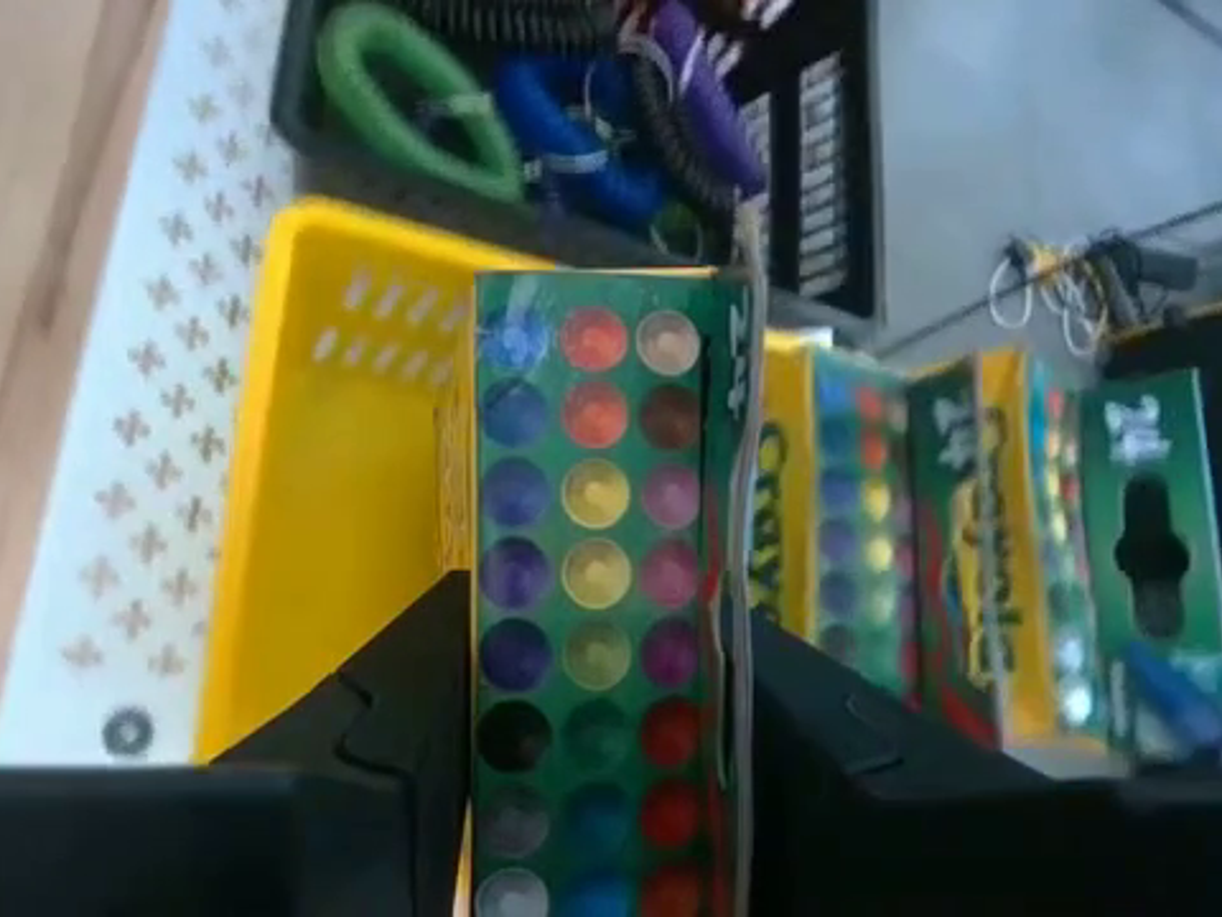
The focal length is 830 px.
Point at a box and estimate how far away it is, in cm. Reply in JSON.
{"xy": [1151, 508], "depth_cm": 14.9}
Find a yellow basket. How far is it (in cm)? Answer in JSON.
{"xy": [337, 551], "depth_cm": 19.1}
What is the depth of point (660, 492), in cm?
8.1
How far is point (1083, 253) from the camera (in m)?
2.206
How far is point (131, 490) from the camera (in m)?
0.174
